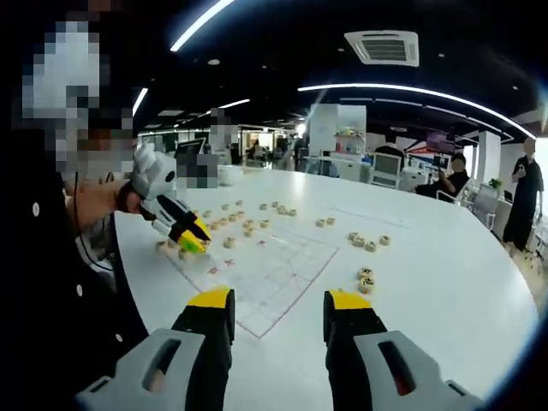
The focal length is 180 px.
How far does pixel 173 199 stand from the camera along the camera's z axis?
0.295 m

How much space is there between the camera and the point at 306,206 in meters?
0.586

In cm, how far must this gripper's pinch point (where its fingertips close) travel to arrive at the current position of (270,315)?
10.6

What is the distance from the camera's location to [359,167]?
2954 mm

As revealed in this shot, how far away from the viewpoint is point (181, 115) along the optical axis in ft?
15.598

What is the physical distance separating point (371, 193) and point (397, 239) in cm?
45.1

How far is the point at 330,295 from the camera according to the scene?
0.097m

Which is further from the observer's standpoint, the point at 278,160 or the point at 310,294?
the point at 278,160

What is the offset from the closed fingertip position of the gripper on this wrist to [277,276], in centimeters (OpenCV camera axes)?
(-1.4, 5.4, 14.1)

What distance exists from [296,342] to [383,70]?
395.7cm

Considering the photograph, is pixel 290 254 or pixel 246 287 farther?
pixel 290 254

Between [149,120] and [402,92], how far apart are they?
752.3cm

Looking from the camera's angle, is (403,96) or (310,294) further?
(403,96)

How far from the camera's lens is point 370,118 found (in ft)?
15.112

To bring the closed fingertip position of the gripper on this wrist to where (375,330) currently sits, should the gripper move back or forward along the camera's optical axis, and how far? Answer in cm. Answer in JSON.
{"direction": "back", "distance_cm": 7.1}

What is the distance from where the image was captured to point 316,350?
0.143 m

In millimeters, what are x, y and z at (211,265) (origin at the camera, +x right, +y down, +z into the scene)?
(-118, 102, 283)

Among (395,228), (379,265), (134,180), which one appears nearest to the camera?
(134,180)

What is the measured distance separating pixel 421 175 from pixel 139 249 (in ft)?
10.712

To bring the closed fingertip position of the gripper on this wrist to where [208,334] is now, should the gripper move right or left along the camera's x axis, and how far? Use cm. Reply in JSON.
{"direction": "left", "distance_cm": 4.1}

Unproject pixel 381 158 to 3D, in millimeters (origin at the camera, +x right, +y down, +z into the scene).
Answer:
(1508, -704, 2306)

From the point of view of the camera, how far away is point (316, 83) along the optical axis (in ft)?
11.374

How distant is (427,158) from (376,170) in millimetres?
3467

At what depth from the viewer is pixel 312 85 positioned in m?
3.561

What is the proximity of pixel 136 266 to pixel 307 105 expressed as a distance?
579.8cm

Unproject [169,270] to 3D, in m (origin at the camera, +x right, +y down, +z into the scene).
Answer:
(-0.190, 0.110, 0.255)

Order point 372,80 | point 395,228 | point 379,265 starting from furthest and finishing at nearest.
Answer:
point 372,80 > point 395,228 > point 379,265
